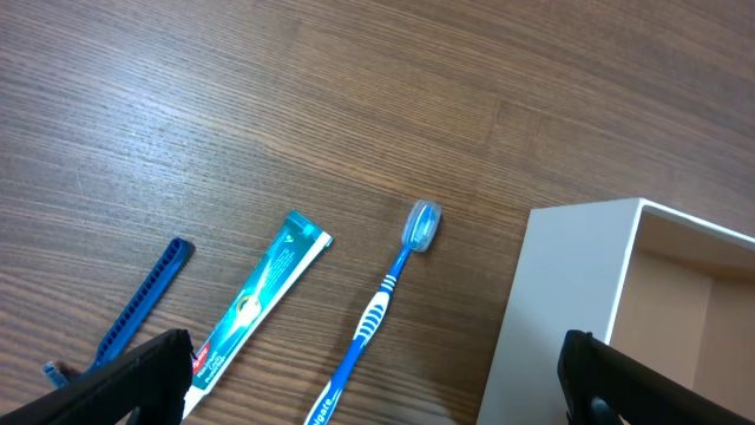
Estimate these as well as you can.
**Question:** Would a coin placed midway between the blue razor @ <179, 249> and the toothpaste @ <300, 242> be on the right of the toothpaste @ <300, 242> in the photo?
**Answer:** no

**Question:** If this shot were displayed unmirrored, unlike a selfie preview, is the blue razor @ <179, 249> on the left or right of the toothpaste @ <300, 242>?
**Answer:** left

